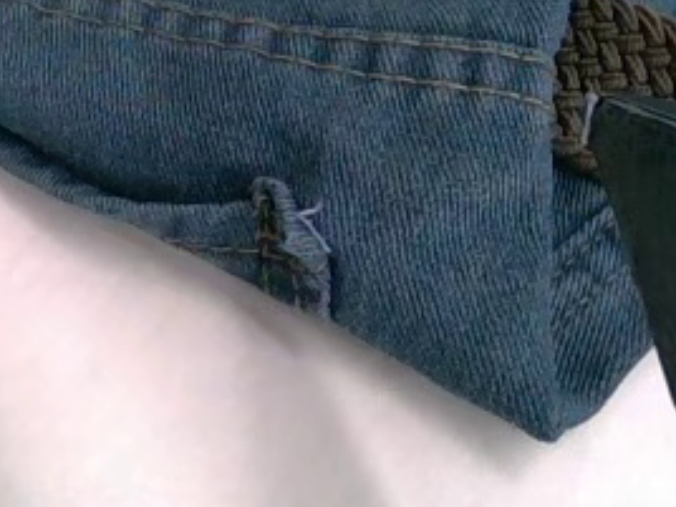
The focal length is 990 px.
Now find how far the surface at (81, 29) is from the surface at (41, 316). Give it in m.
0.049 m.
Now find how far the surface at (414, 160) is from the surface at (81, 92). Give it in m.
0.057 m.
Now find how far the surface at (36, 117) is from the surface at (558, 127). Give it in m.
0.087 m.
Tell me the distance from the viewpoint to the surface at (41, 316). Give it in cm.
16.1 cm.
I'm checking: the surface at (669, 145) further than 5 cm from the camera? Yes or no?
Yes.
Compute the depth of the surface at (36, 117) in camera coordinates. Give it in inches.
6.5 in.
